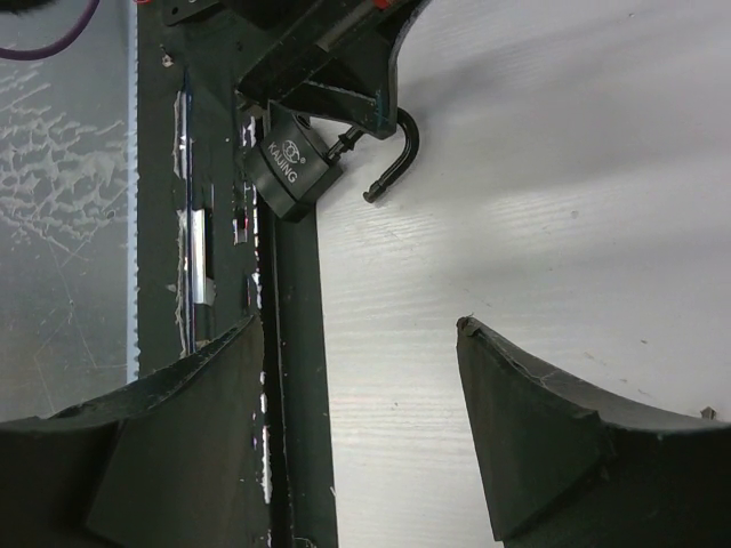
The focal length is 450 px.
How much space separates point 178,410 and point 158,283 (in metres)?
0.285

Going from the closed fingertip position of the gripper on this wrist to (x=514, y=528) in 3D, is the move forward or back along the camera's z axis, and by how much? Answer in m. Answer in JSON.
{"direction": "back", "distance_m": 0.056}

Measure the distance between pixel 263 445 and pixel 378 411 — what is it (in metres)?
0.084

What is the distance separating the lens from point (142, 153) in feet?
1.176

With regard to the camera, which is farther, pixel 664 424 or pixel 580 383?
pixel 580 383

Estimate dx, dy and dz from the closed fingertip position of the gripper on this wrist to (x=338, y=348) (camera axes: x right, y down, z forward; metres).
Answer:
(-0.015, 0.028, 0.125)

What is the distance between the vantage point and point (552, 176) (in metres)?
0.234

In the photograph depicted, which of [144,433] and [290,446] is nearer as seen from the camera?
[144,433]

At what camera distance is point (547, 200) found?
234mm

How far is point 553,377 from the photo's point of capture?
9.3 cm

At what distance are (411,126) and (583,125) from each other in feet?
0.299

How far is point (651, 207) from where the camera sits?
0.214m

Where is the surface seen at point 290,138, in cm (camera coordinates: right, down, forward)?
(-4.6, -8.5, 27.7)

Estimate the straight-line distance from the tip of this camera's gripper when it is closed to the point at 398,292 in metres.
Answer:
0.115

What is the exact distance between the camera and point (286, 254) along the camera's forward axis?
11.86 inches

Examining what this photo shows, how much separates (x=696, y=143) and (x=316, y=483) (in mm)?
278

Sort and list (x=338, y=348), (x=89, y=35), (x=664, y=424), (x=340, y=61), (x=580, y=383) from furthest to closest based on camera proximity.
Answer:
(x=89, y=35)
(x=338, y=348)
(x=340, y=61)
(x=580, y=383)
(x=664, y=424)

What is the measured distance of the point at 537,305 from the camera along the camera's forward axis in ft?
0.756

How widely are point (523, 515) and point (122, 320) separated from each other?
342 mm

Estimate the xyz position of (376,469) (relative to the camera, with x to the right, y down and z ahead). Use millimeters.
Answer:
(6, 112, 256)

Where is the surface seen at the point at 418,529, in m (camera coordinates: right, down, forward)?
(0.029, 0.139, 0.243)

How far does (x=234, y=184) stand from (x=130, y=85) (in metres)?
0.153

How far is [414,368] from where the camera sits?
25.4 cm

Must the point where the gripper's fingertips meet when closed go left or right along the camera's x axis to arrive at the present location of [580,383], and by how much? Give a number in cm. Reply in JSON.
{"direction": "right", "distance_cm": 4.6}

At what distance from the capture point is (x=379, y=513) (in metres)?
0.253

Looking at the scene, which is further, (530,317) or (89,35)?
(89,35)

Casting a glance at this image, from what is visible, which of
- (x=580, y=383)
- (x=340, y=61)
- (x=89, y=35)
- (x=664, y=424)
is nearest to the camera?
(x=664, y=424)
